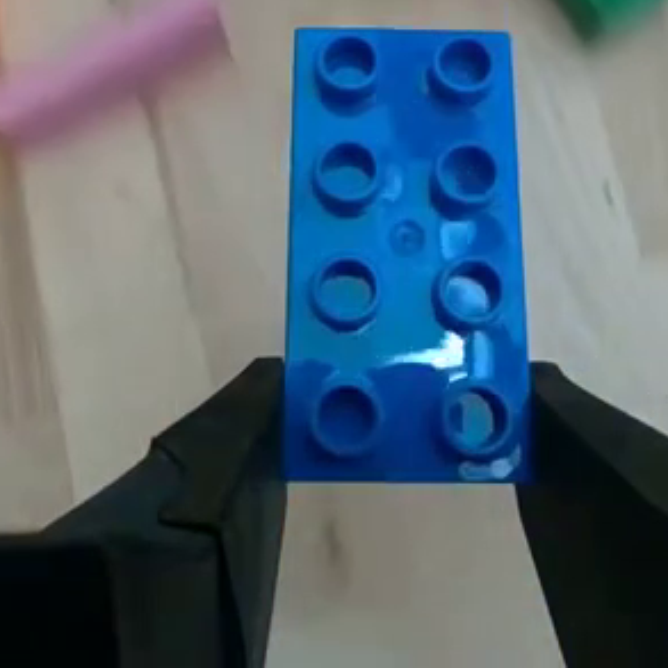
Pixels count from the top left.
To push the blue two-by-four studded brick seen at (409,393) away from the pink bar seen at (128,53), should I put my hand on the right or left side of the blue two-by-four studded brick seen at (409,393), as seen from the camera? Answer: left
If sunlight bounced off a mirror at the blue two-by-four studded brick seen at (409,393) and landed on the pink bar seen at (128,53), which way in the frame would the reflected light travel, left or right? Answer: left
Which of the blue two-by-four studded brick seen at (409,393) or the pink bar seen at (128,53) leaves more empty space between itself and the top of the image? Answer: the blue two-by-four studded brick
